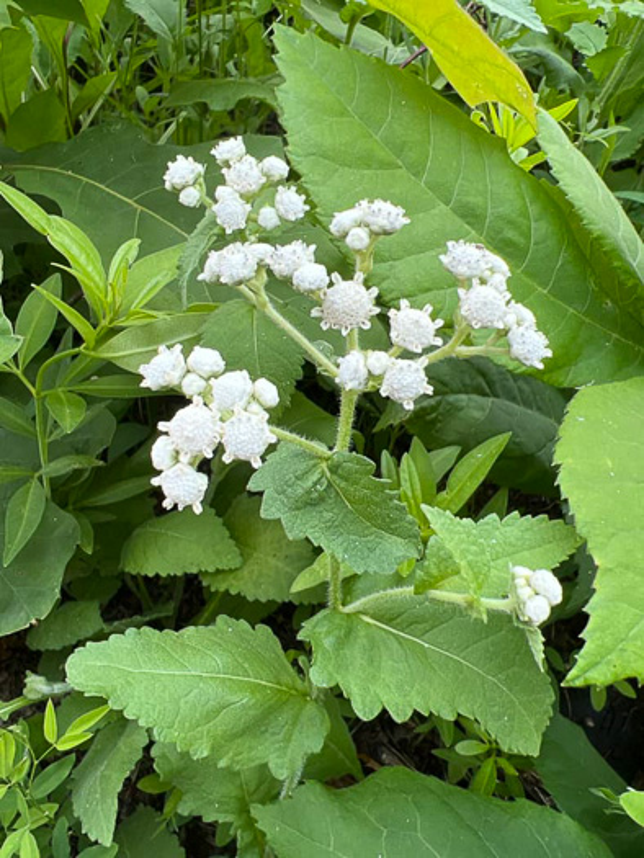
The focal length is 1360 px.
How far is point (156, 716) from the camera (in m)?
0.301
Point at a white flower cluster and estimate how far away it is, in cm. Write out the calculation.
Position in the image: (206, 420)
Edge pixels: (182, 509), (218, 352)
Size in pixels = sqrt((218 - 182)^2 + (509 - 352)^2) = 161 px
Actual size ≈ 3.3 cm
Distance = focal length * actual size / size in pixels = 1360 * 3.3 / 161 = 27.9 cm
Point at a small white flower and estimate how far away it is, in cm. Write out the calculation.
Position in the image: (347, 304)
Edge pixels: (321, 322), (375, 288)
Size in pixels = sqrt((375 - 321)^2 + (322 - 288)^2) = 64 px
Actual size ≈ 1.4 cm
Distance = focal length * actual size / size in pixels = 1360 * 1.4 / 64 = 29.7 cm
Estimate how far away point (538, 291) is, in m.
0.351
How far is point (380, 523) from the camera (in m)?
0.286
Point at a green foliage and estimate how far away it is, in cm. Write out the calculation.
Position in the image: (218, 685)
Edge pixels: (77, 652), (326, 728)
Size in pixels = sqrt((326 - 77)^2 + (728 - 652)^2) = 260 px
Actual size ≈ 5.9 cm
Distance = focal length * actual size / size in pixels = 1360 * 5.9 / 260 = 30.9 cm
